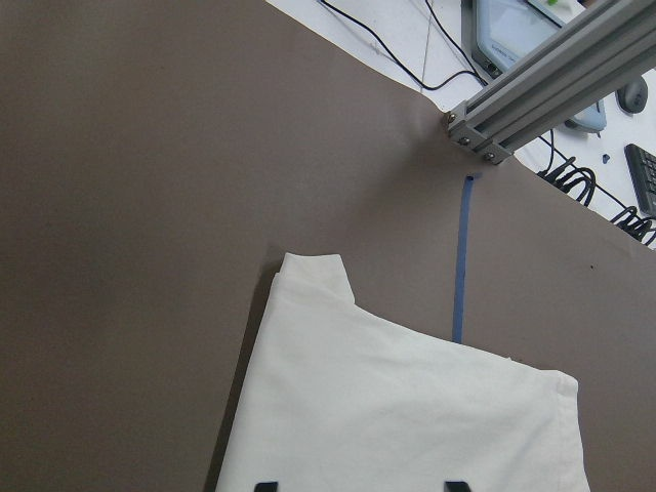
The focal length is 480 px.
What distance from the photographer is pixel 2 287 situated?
9.20 inches

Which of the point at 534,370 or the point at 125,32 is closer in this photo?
the point at 125,32

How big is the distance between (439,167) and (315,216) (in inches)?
5.96

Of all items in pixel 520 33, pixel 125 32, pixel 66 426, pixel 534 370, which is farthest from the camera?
pixel 520 33

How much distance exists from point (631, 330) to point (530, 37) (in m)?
0.541

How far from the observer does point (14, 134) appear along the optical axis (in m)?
0.260

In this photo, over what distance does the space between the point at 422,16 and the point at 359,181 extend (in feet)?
1.464

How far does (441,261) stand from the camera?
0.395 meters

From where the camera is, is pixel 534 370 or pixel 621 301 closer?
pixel 534 370

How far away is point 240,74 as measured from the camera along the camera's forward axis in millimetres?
355

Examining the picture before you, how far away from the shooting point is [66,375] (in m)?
0.235

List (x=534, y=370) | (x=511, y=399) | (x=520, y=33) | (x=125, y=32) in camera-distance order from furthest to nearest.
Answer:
(x=520, y=33) → (x=534, y=370) → (x=511, y=399) → (x=125, y=32)

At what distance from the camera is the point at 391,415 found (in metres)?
0.322

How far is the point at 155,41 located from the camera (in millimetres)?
326

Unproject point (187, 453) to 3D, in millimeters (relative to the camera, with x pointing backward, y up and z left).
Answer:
(-250, -108, 74)

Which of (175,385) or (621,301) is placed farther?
(621,301)

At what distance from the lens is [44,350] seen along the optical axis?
0.234 meters

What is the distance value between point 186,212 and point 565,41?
0.994 ft

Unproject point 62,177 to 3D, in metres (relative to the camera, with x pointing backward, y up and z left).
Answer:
(-0.266, 0.040, 0.149)

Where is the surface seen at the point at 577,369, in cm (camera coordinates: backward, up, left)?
(-44.0, -11.2, -23.0)

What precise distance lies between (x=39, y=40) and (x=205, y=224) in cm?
14.7

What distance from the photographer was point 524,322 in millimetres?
424

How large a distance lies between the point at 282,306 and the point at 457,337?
0.153 m
